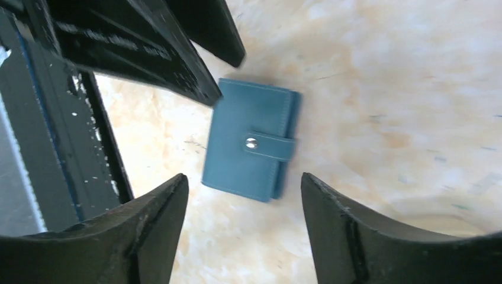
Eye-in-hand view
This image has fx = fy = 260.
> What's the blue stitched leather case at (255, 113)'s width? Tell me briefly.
79 millimetres, roughly.
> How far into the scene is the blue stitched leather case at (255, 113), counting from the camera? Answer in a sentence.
That's 229 millimetres.
